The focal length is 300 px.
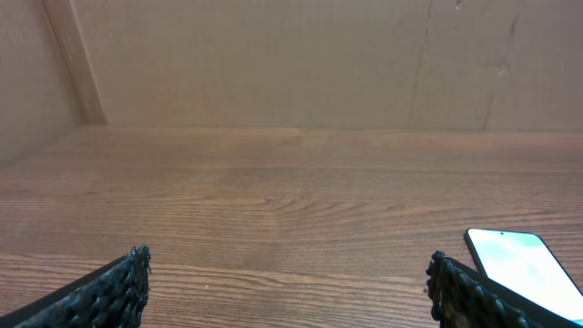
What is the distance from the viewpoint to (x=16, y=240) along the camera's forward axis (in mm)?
360

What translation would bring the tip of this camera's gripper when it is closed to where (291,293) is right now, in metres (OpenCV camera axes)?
(0.001, 0.089, 0.186)

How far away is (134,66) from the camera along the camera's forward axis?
60.4cm

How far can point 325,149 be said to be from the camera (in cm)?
53.8

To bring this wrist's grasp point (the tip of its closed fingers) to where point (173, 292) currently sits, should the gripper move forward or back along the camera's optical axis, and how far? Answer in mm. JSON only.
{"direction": "forward", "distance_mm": 192}

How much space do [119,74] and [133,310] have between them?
2.155ft

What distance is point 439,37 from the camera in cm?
51.8

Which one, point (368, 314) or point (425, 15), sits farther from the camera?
point (425, 15)

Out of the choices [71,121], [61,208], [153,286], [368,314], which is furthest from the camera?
[71,121]

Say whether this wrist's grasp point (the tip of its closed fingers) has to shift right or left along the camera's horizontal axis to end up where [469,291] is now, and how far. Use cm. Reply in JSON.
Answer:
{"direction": "right", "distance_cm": 4.8}

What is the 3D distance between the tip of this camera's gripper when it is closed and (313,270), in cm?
22.3

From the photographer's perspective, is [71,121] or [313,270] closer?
[313,270]

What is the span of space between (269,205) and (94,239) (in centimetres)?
21.6

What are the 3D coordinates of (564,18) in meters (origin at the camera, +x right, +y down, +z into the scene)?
(0.450, -0.242, 0.487)

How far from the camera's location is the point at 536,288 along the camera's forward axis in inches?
10.51

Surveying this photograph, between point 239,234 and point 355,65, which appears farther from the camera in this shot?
point 355,65

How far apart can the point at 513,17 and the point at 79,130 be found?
0.886m

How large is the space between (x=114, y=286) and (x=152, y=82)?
624 mm

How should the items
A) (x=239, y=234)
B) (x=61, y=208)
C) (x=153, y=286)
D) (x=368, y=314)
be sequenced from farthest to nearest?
(x=61, y=208), (x=239, y=234), (x=153, y=286), (x=368, y=314)

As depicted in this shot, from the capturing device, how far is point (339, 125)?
24.17 inches

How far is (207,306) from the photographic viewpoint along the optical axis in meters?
0.273

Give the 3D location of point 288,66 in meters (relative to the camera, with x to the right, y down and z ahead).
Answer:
(-0.008, -0.188, 0.570)

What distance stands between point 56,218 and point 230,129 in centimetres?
33.9

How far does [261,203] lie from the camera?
0.406 meters

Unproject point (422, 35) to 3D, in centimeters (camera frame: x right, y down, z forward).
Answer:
(23.0, -22.9, 52.0)

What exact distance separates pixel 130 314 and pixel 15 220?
44.7 centimetres

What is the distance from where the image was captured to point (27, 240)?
1.172 ft
